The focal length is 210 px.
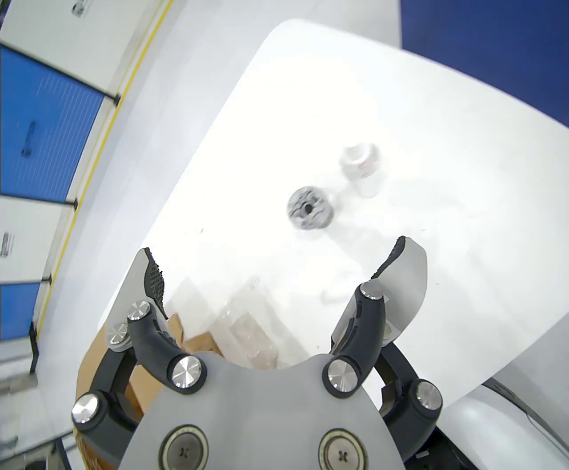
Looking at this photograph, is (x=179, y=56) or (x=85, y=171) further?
(x=85, y=171)

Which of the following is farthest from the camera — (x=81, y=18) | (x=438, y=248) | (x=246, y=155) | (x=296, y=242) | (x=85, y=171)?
(x=85, y=171)

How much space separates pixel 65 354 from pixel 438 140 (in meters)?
3.832

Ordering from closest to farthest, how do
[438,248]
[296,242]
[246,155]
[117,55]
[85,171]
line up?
[438,248] → [296,242] → [246,155] → [117,55] → [85,171]

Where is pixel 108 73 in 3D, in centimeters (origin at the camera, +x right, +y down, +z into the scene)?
(-159.7, -151.7, 198.0)

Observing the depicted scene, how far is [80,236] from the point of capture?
95.20 inches

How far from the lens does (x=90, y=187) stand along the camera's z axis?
2.356m

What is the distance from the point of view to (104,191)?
2178mm

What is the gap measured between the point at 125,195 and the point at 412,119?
2.267 metres

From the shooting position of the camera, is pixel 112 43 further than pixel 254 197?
Yes

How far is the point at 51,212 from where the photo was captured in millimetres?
2471

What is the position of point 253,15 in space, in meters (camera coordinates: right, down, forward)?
(-0.119, -1.384, 1.312)

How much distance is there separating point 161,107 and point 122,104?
30.28 inches

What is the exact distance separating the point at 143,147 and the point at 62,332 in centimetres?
255.8

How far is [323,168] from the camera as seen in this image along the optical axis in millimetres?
329

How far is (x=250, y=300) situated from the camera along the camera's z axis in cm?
37.5

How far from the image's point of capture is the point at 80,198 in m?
2.501

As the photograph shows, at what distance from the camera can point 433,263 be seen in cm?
24.5

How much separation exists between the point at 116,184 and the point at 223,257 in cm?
220.0

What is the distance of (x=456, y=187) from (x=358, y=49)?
0.847 ft

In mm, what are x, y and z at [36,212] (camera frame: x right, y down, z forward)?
(-2734, -191, 2354)

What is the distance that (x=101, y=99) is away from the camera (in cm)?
207.9
